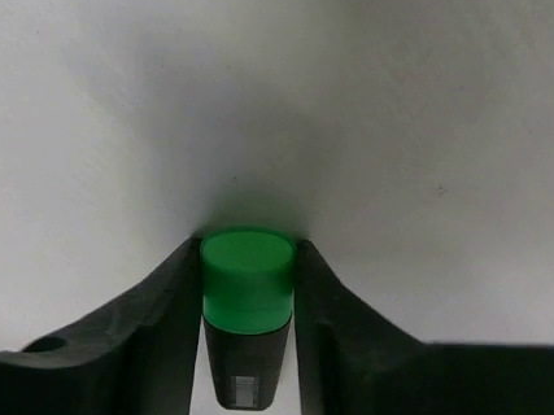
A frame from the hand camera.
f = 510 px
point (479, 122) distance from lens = 11.3 centimetres.
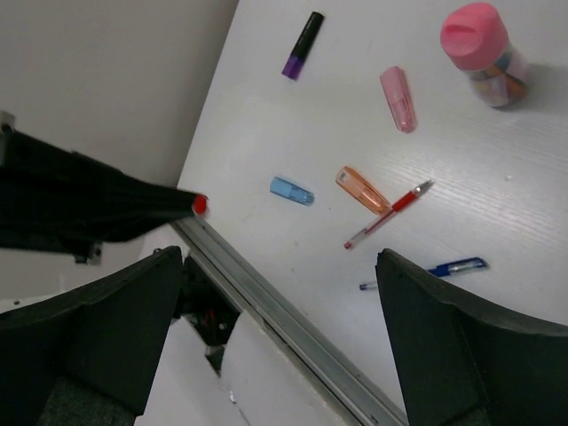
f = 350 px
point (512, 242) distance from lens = 33.3 centimetres.
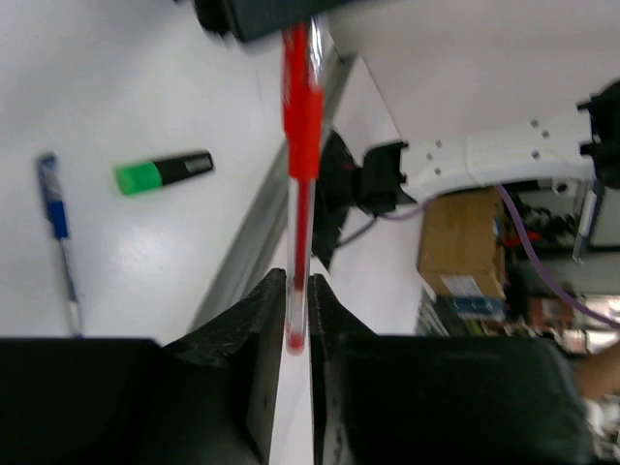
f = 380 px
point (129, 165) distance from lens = 34.0 centimetres.
